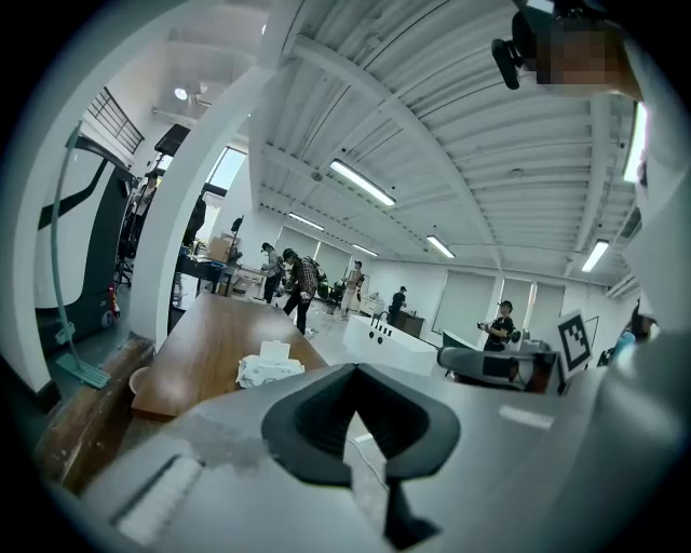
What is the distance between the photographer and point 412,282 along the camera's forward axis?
5.031 metres

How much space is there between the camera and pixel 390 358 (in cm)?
197.4

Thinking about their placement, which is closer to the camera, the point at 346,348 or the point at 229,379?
the point at 229,379

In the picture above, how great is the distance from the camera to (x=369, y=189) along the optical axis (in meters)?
2.253

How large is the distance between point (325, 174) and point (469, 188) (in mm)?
2377

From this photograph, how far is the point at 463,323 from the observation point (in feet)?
12.820

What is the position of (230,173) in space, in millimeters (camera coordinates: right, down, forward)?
(-4391, -3915, 4643)

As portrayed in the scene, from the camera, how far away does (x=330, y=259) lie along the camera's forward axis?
525.2 cm

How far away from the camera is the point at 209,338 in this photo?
0.482 metres

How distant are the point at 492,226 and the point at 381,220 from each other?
2.219 m

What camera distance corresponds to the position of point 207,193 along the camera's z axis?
4.400 meters

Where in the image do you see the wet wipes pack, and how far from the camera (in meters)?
(266, 367), 0.386 meters

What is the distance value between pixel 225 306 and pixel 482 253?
4.881 m

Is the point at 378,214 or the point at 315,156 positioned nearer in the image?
the point at 315,156

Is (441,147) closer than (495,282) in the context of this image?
Yes

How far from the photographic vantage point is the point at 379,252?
5277 mm

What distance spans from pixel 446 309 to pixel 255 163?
229.39 inches

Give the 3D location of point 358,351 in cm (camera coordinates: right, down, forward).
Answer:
(15.9, 118.0, 251.6)
